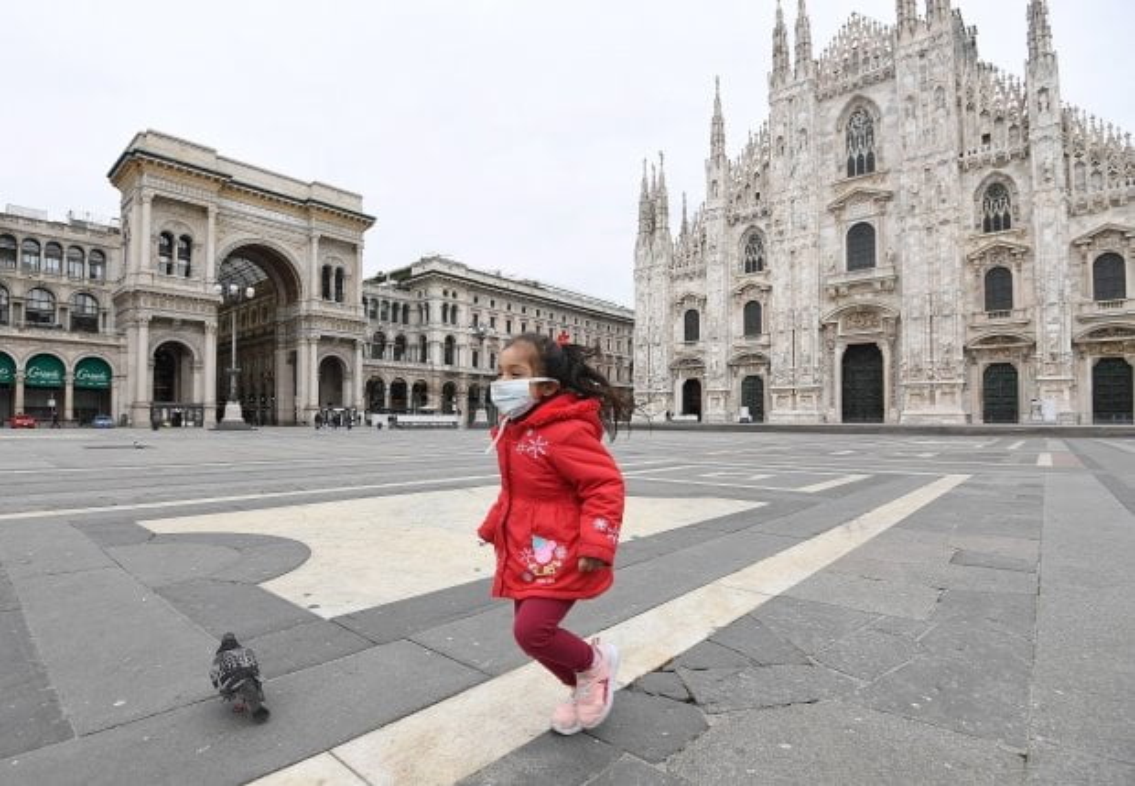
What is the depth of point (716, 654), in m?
2.477
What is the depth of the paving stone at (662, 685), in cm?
226.4
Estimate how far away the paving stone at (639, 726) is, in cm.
197.8
